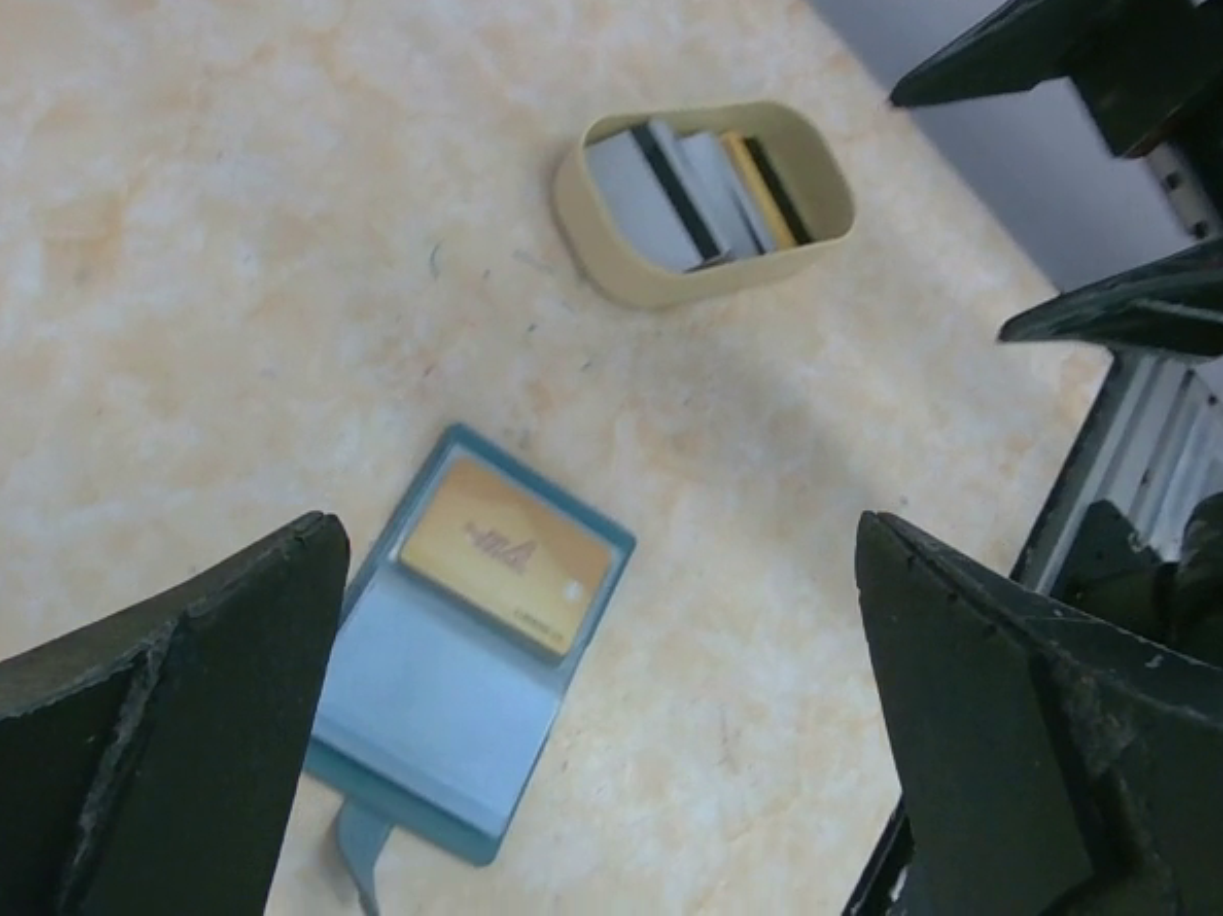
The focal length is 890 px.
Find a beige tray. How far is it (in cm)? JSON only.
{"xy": [645, 287], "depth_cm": 46.1}
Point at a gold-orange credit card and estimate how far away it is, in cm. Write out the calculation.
Location: (495, 546)
Edge pixels: (426, 503), (590, 603)
Span in pixels = √((590 − 426)² + (603 − 503)²) = 192 px
Actual span ≈ 8.6 cm
Distance from the camera = focal length × actual span ÷ span in pixels = 890 × 8.6 ÷ 192 = 39.9 cm
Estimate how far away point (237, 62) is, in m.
0.430
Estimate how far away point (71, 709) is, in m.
0.073
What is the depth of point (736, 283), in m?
0.506
